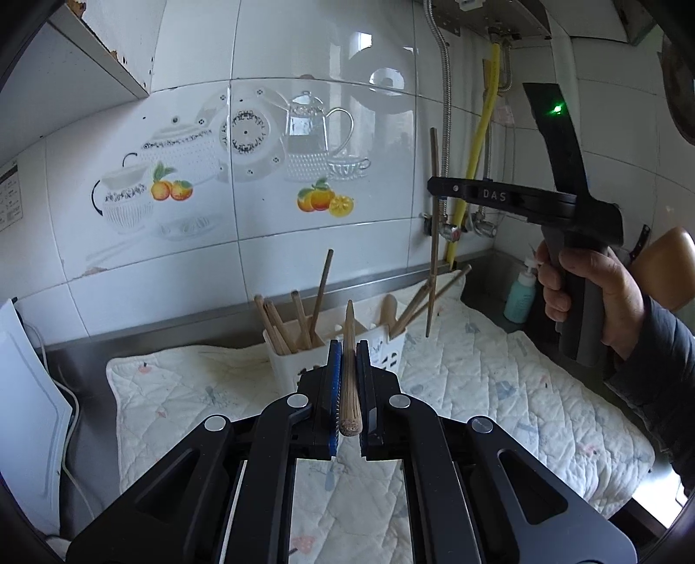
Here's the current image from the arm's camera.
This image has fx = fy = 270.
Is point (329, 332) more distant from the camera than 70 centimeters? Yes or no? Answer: no
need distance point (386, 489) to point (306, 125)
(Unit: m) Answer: I get 0.516 meters.
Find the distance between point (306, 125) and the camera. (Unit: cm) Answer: The camera is 35.9 centimeters from point (306, 125).
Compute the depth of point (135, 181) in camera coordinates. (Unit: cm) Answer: Around 27.0 centimeters.
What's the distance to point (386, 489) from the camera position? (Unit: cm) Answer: I'd say 24.9 centimeters.
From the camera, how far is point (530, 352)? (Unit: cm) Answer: 44.9 centimeters, roughly.
